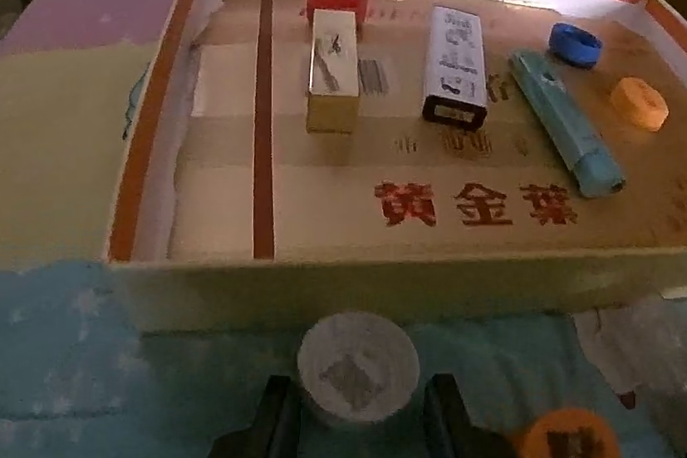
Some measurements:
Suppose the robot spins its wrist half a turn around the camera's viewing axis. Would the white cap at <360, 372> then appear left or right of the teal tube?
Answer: right
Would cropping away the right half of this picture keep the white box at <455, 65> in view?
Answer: no
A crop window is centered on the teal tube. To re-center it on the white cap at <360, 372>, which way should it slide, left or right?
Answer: left
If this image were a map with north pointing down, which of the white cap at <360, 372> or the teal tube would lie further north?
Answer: the white cap
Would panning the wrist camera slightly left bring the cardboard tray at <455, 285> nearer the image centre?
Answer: no
